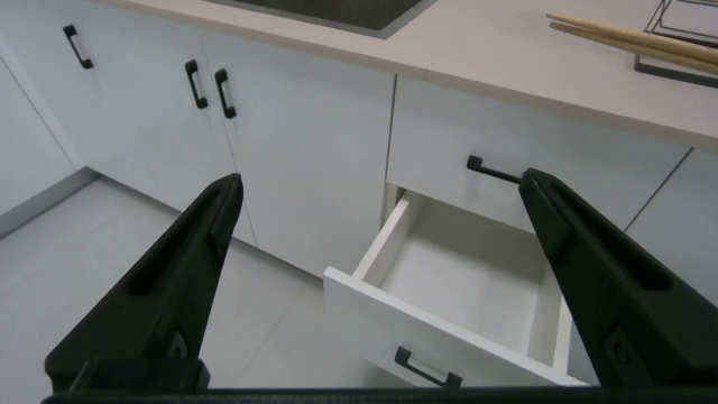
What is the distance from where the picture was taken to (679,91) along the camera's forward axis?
1.567 ft

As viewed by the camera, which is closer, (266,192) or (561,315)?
(561,315)

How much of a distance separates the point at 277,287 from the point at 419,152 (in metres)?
0.671

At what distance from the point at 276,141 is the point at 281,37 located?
0.224 metres

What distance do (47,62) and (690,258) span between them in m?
1.475

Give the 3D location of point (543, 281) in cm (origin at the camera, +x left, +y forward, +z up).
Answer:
(-36.5, 72.2, -14.3)

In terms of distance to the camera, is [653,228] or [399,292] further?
[399,292]

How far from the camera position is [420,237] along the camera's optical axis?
80.5cm

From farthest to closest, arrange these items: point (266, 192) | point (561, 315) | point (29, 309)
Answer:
1. point (29, 309)
2. point (266, 192)
3. point (561, 315)

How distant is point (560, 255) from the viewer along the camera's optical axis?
0.357ft

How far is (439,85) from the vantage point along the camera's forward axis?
52.0 centimetres

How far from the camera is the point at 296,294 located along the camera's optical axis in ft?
3.500

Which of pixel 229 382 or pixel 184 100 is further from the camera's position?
pixel 229 382

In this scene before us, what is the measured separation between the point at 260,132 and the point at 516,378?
62.6 cm

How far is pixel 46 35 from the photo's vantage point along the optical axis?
2.935ft

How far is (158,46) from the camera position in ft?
2.408

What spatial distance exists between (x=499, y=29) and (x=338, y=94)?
0.311 metres

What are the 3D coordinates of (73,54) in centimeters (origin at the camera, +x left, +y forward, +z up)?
(72.0, 89.1, 39.0)

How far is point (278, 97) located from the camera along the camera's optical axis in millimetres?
671

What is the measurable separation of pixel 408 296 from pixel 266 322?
48.9 centimetres

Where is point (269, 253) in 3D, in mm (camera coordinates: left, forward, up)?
(264, 1046, -125)

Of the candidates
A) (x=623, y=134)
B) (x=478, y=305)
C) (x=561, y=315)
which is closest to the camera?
(x=623, y=134)

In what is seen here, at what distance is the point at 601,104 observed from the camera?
44.1cm
